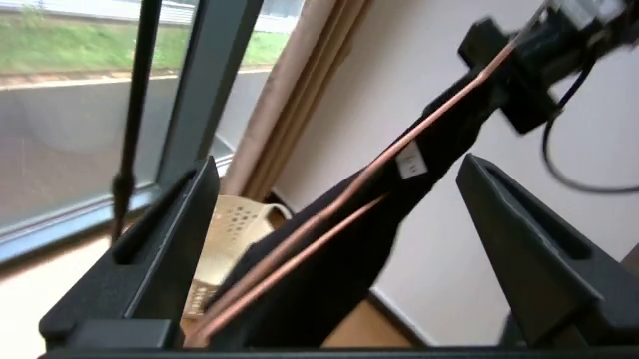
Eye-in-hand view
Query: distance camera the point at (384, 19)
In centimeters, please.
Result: 106.2 cm.
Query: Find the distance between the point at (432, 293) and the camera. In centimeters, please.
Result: 150.1 cm.
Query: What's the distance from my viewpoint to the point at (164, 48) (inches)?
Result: 31.5 in.
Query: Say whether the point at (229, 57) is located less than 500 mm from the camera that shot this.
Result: No.
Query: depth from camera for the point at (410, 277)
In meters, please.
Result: 1.537 m.
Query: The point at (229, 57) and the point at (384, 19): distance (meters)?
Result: 0.558 m.
